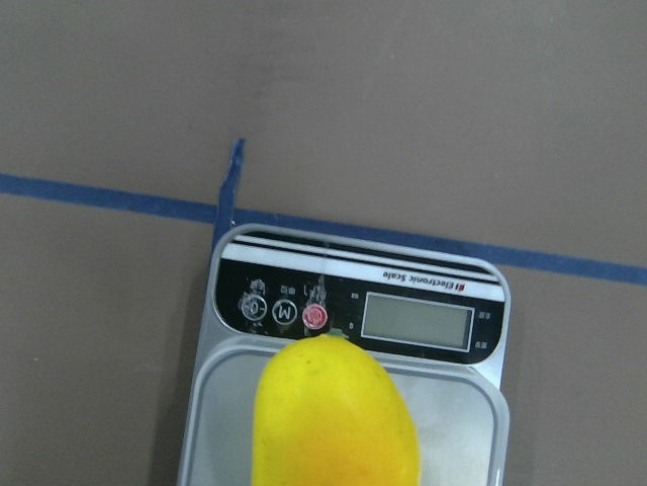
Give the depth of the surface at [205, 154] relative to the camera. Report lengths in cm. It's roughly 24.8 cm from the lens.
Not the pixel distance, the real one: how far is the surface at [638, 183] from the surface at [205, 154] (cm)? 24.2 cm or so.
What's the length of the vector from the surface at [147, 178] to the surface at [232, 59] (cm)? Looks like 7.8 cm.
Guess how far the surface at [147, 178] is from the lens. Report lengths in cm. 24.5 cm, roughly.
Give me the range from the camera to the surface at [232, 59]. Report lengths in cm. Somewhere near 25.0 cm.
